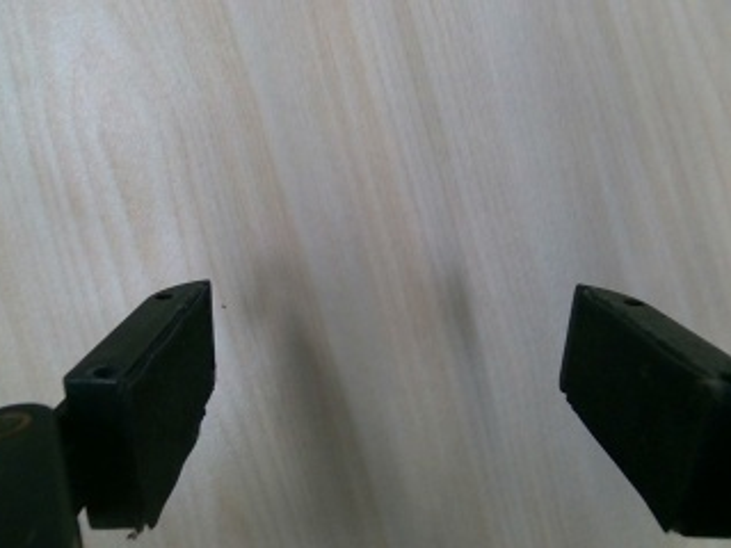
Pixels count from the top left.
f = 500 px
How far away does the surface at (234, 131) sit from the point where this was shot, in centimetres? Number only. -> 12.3
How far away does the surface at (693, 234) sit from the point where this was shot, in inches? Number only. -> 5.4
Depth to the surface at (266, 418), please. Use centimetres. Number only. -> 12.9
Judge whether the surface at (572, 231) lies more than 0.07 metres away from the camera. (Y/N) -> Y.
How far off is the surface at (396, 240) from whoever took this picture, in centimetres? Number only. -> 12.9
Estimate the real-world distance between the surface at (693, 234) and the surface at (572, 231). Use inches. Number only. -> 1.3
